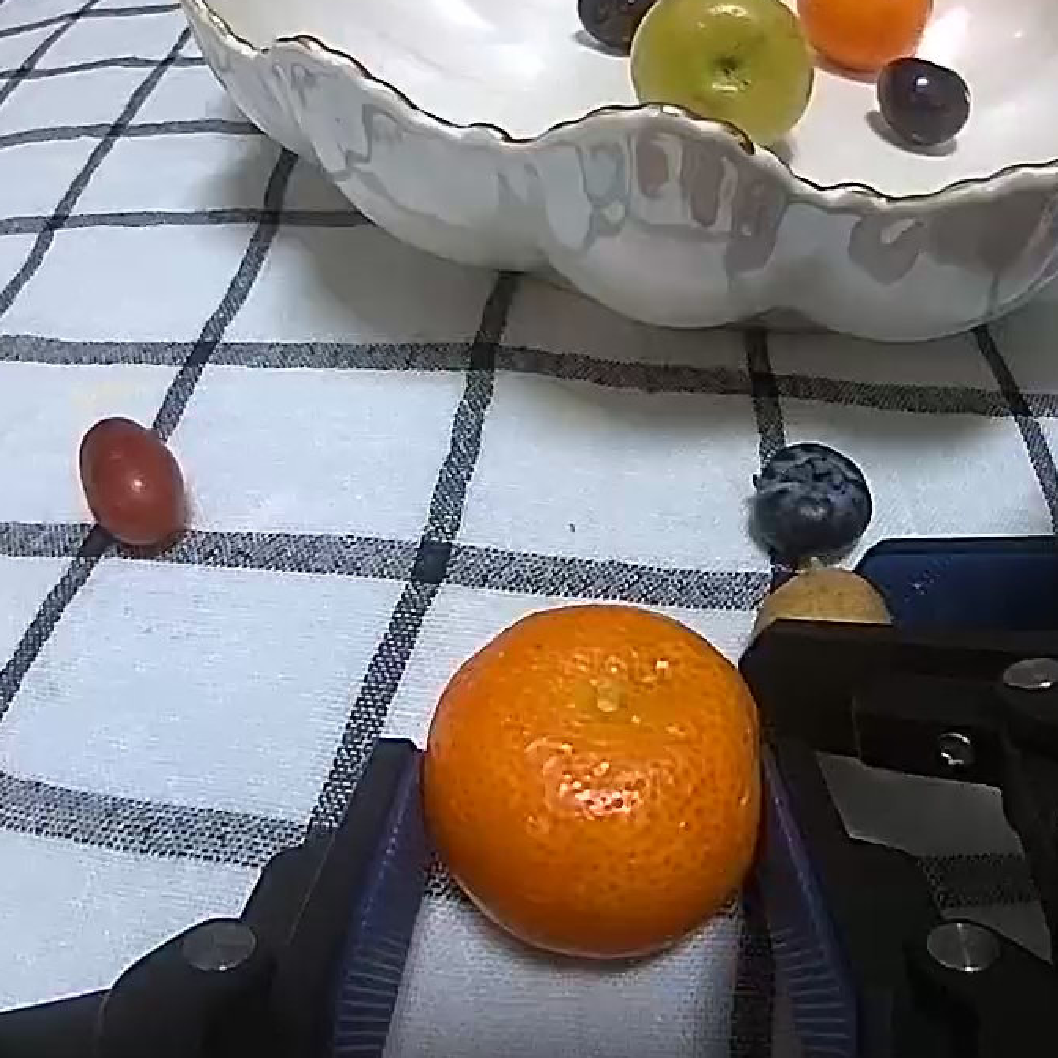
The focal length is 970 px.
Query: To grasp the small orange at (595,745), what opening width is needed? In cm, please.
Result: roughly 4.0 cm
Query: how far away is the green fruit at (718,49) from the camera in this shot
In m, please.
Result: roughly 0.216 m
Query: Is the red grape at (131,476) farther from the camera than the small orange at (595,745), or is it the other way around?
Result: the red grape
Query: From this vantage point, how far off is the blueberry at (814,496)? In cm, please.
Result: roughly 16.2 cm
